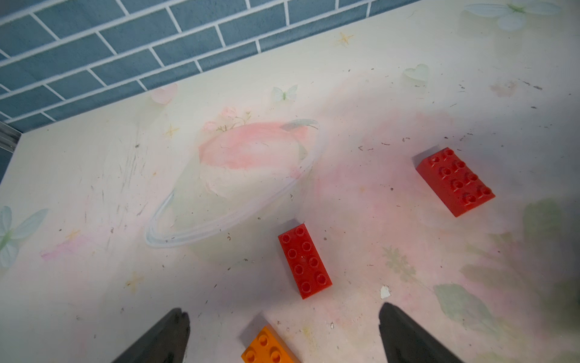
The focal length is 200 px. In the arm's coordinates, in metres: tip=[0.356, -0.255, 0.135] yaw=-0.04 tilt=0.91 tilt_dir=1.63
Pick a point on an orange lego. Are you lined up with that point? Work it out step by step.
Orange lego: at (269, 349)
Where the gripper would land if lowered vertically: (299, 302)
Offset right in the image ≈ -0.027 m
Offset up in the image ≈ -0.034 m
Image right, in the arm's axes = (cos(yaw), sin(yaw)) = (cos(-0.04), sin(-0.04)) = (0.999, -0.040)
Image up, in the arm's axes = (-sin(yaw), cos(yaw)) = (0.040, 0.999)
Move = offset right * image right + offset up * image up = -0.027 * (0.999, -0.040) + (-0.034) * (0.040, 0.999) = (-0.028, -0.033) m
New position = tip + move = (0.356, -0.255) + (-0.028, -0.033) = (0.328, -0.288) m
Distance to move = sqrt((-0.028)^2 + (-0.033)^2) = 0.043 m
Lined up (within 0.02 m)? 0.043 >= 0.02, so no
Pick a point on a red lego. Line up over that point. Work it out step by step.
Red lego: at (458, 187)
Where the gripper would land if lowered vertically: (299, 302)
Offset right in the image ≈ 0.164 m
Offset up in the image ≈ 0.098 m
Image right, in the arm's axes = (cos(yaw), sin(yaw)) = (cos(-0.04), sin(-0.04)) = (0.999, -0.040)
Image up, in the arm's axes = (-sin(yaw), cos(yaw)) = (0.040, 0.999)
Move = offset right * image right + offset up * image up = 0.164 * (0.999, -0.040) + 0.098 * (0.040, 0.999) = (0.168, 0.091) m
New position = tip + move = (0.356, -0.255) + (0.168, 0.091) = (0.524, -0.164) m
Distance to move = sqrt(0.168^2 + 0.091^2) = 0.191 m
Lined up already (within 0.02 m)? 0.191 >= 0.02, so no
